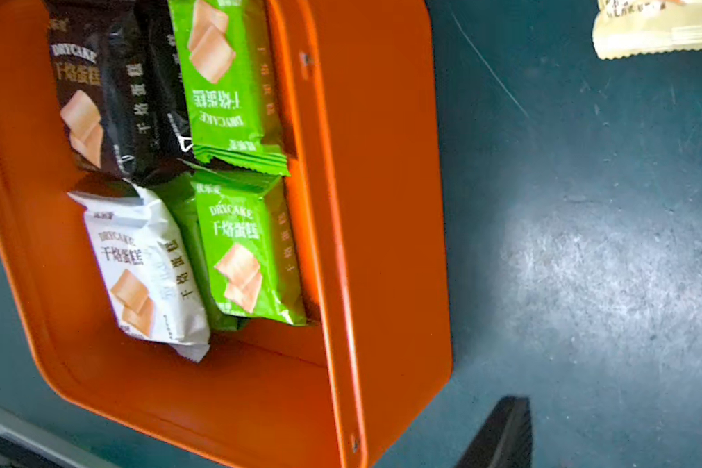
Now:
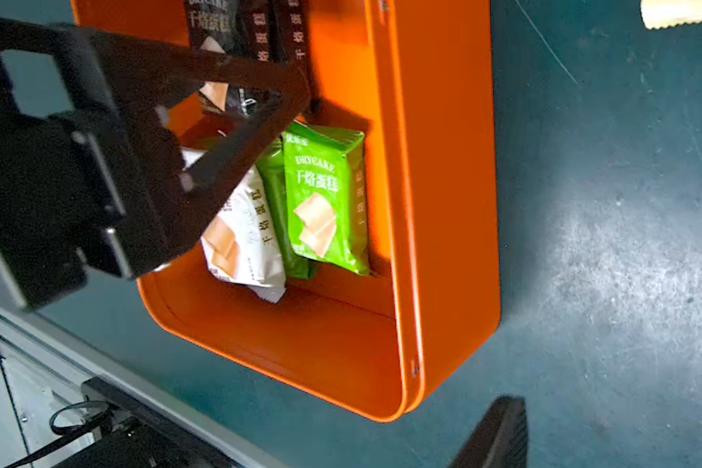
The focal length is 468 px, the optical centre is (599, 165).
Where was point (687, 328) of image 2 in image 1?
[651, 365]
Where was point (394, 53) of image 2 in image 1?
[318, 95]
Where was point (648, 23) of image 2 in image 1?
[601, 54]
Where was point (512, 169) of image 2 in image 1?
[462, 206]
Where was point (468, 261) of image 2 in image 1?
[415, 309]
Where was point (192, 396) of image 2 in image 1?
[113, 454]
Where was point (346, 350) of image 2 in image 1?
[283, 408]
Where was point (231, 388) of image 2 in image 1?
[158, 444]
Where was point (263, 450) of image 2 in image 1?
out of view
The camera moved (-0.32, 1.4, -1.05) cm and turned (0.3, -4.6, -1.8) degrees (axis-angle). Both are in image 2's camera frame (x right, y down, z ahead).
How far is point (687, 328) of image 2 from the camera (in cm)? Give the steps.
In image 1: (651, 365)
Lens distortion: small, but non-square pixels can throw off triangulation
Depth by eye: about 20.1 cm
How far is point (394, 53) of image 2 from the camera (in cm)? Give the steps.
In image 1: (318, 95)
Lens distortion: small, but non-square pixels can throw off triangulation
Depth by eye: about 16.1 cm
